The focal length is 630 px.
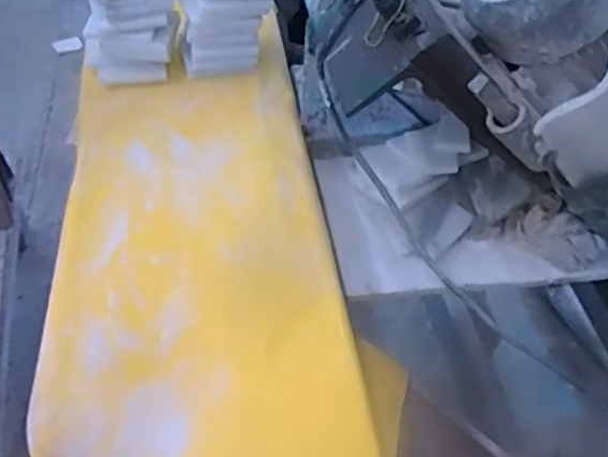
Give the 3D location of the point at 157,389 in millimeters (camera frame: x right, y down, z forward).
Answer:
(-147, 159, 630)

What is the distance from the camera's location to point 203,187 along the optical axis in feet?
2.660

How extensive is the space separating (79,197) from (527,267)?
585mm

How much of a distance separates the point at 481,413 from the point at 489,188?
0.612 m

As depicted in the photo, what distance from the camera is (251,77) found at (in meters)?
0.966

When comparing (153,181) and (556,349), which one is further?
(556,349)

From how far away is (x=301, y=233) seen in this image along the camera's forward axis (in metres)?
0.761

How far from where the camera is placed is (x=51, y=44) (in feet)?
7.499

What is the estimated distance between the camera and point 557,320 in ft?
5.388

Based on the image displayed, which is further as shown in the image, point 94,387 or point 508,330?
point 508,330

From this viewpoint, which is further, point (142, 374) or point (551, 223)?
point (551, 223)

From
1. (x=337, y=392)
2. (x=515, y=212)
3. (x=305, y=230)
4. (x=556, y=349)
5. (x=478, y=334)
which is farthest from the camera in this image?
(x=556, y=349)

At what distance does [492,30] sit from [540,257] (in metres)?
0.330

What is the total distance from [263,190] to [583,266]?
16.80 inches

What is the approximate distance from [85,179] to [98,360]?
268 millimetres

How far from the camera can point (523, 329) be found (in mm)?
1675

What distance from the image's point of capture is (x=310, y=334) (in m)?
0.664

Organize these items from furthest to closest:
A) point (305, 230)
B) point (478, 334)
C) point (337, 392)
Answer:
point (478, 334), point (305, 230), point (337, 392)

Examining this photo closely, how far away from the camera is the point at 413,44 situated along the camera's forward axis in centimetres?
63.3

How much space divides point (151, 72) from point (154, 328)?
1.481 feet

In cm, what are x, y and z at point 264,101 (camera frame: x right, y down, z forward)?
(-6.0, -18.8, 92.1)

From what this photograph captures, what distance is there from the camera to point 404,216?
845 mm

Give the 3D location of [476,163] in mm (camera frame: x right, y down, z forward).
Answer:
(239, -93, 894)
